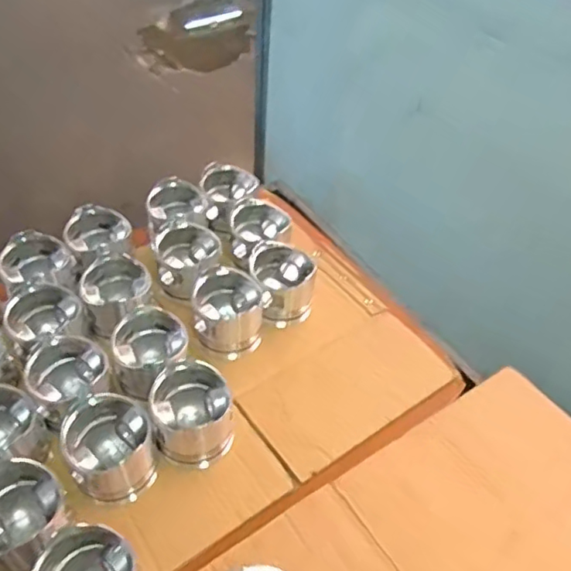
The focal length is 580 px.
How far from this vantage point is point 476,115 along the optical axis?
1.31 m

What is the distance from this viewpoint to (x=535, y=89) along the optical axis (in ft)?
3.87

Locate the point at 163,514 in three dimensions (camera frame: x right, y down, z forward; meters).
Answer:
(-0.132, 0.248, 0.623)

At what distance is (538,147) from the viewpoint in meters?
1.26

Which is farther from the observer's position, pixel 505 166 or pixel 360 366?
pixel 505 166

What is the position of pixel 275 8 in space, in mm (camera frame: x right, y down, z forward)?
(-29, -765, 1587)

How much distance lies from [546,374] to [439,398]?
81.2 cm

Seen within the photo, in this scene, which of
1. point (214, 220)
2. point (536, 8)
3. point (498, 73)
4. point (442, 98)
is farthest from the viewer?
point (442, 98)

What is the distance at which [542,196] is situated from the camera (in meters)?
1.32

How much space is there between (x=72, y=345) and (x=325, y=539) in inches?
14.11

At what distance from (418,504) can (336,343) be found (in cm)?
24.2

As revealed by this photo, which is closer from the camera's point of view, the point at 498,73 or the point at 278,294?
the point at 278,294

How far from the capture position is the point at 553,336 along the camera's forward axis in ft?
4.57

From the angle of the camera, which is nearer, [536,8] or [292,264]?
[292,264]

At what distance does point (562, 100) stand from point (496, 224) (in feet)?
1.19

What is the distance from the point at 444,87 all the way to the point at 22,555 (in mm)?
1219

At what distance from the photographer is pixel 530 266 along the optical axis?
1.41m

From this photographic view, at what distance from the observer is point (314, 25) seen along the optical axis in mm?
1550

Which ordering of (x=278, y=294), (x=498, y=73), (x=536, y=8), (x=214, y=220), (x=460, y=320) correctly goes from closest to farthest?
(x=278, y=294), (x=214, y=220), (x=536, y=8), (x=498, y=73), (x=460, y=320)

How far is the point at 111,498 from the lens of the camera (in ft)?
1.99

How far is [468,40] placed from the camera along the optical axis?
3.968ft

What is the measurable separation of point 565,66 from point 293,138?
2.849 feet

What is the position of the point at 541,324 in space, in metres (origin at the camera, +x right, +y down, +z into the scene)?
(0.632, 0.096, 1.417)
